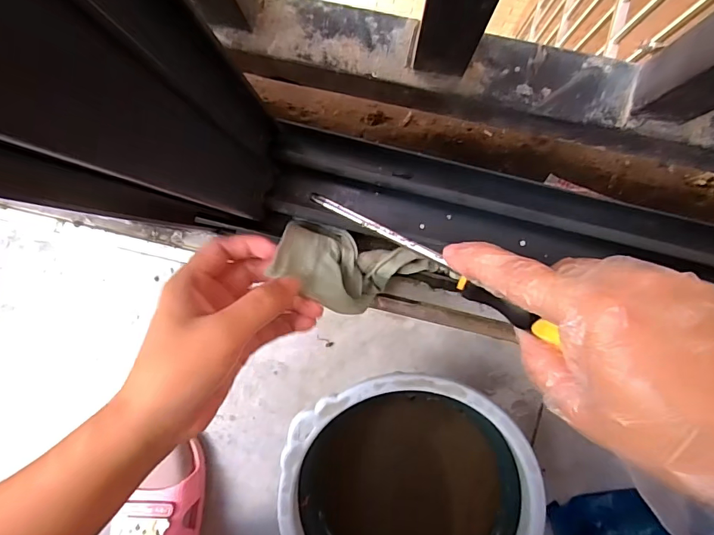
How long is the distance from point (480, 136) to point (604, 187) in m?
0.10

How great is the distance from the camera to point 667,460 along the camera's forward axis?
0.15m

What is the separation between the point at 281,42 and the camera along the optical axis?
10.43 inches

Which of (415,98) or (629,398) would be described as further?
(415,98)

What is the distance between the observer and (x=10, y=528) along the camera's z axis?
207 mm

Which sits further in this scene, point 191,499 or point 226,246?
point 191,499

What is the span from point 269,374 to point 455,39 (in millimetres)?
379

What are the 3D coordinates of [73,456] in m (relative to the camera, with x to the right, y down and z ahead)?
(-0.135, 0.090, 0.212)

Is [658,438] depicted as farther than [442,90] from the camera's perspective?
No

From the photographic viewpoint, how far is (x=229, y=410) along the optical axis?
0.49 meters

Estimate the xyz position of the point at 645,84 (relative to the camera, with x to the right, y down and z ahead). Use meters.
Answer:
(0.159, -0.101, 0.244)

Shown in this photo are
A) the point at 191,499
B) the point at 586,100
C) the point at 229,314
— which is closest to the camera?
the point at 229,314

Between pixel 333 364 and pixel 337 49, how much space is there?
0.32 metres

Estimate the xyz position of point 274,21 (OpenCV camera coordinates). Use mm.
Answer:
(-49, -147, 265)

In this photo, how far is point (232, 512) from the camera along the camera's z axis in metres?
0.50

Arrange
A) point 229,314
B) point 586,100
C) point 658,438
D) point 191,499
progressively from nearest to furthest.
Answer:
point 658,438 < point 229,314 < point 586,100 < point 191,499

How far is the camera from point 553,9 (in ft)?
5.80

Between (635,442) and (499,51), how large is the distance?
213 mm

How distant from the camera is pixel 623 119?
0.838 ft

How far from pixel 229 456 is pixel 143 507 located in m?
0.09

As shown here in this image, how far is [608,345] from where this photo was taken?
16.4 cm

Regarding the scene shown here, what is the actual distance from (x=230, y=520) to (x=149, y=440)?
345 millimetres

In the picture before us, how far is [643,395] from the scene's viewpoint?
15.8cm
